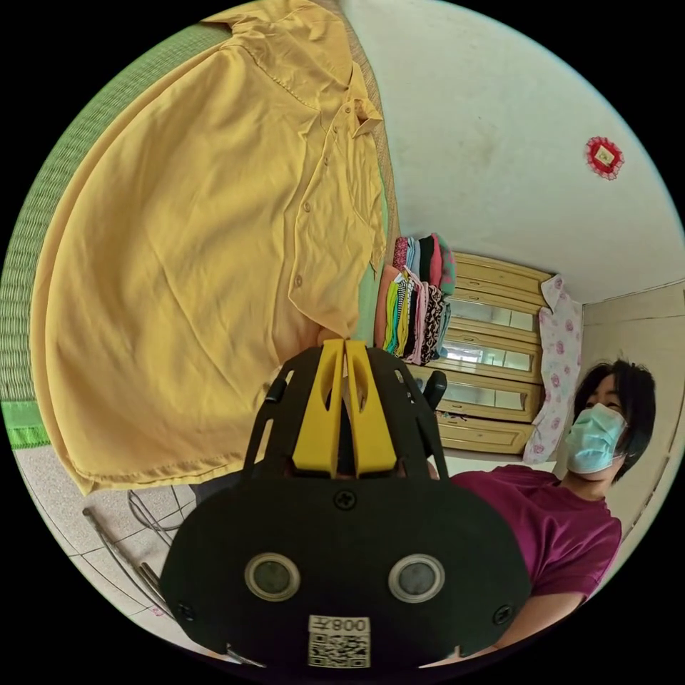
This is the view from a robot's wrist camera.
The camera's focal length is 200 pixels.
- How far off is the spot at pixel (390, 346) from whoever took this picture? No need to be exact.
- About 84 cm.
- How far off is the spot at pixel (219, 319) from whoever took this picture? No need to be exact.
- About 15 cm.
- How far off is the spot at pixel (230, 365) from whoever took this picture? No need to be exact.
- About 16 cm.
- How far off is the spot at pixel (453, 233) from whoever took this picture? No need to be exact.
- About 127 cm.
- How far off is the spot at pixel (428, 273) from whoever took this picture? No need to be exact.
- About 116 cm.
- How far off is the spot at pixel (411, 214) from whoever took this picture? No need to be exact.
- About 117 cm.
